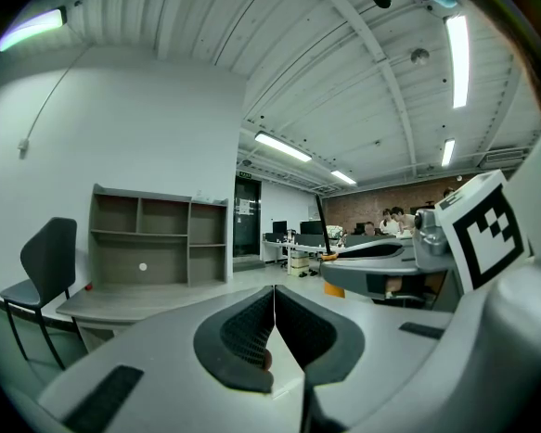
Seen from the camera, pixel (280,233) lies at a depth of 3.6m.
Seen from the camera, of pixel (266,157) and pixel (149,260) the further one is pixel (266,157).
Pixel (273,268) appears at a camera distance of 3.8m.
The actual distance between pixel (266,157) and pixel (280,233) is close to 1.9m.
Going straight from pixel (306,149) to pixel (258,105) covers 1.5m.
